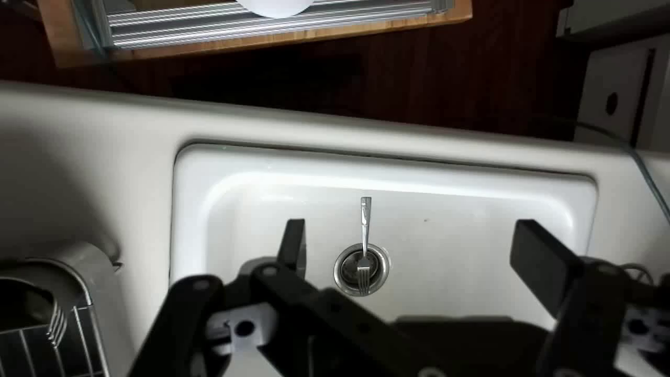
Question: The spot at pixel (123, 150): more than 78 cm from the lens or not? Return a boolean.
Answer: false

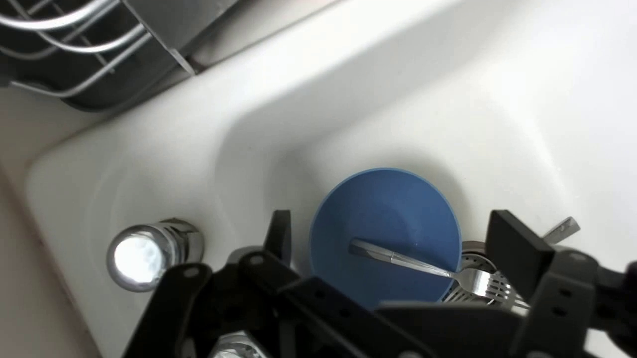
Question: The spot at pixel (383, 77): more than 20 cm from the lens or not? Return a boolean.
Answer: true

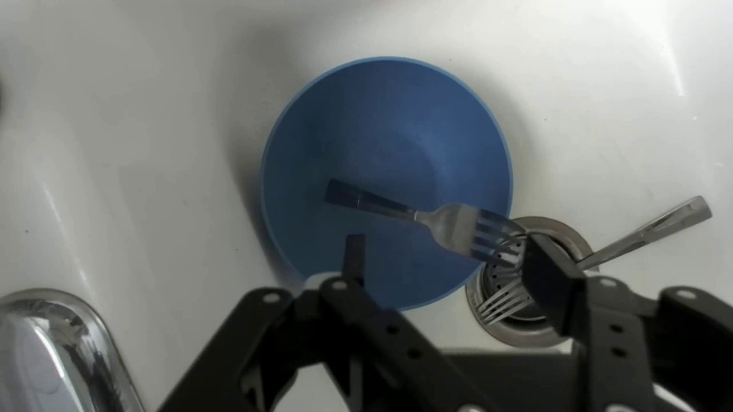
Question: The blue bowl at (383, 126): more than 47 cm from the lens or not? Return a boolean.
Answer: false

